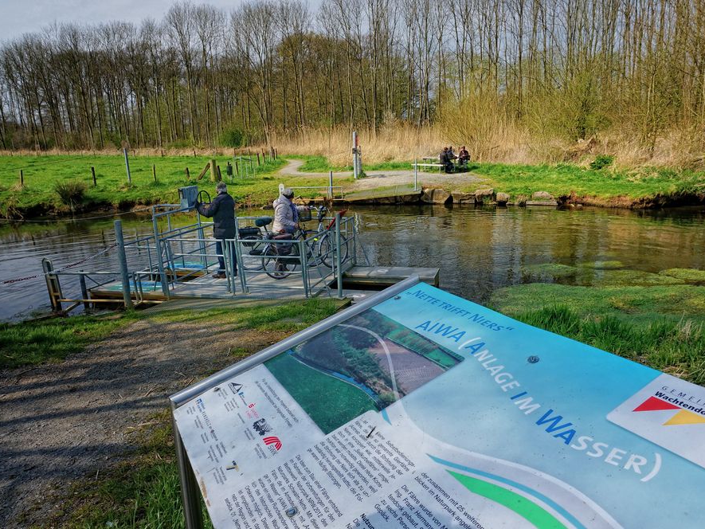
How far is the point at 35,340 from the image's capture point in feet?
19.0

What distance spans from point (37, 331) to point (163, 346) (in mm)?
1762

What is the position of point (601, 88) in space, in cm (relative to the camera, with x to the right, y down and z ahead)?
(1224, -865, 2383)

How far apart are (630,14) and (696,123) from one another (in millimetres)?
10790

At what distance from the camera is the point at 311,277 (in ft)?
29.2

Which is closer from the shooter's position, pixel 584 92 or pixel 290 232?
pixel 290 232

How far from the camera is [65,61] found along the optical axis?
50.6 meters

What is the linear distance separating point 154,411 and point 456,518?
3397 millimetres

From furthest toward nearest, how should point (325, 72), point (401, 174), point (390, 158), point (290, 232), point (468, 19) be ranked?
1. point (325, 72)
2. point (468, 19)
3. point (390, 158)
4. point (401, 174)
5. point (290, 232)

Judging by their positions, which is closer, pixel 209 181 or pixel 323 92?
pixel 209 181

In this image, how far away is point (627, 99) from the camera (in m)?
21.1

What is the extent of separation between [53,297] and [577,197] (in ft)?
55.3

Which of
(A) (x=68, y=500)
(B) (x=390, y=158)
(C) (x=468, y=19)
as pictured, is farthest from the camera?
(C) (x=468, y=19)

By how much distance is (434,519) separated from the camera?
3.92 ft

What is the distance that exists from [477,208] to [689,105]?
836cm

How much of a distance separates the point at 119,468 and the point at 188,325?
3123 millimetres

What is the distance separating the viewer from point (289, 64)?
47.7 m

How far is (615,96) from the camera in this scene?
22.4 metres

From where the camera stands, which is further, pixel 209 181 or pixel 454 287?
pixel 209 181

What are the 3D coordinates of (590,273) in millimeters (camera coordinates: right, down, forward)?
(4633, 177, 9415)

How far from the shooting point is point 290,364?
190 centimetres

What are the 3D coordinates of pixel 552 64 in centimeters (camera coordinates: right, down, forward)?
(1128, -1125, 2736)

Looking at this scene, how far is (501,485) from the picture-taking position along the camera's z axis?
122 centimetres
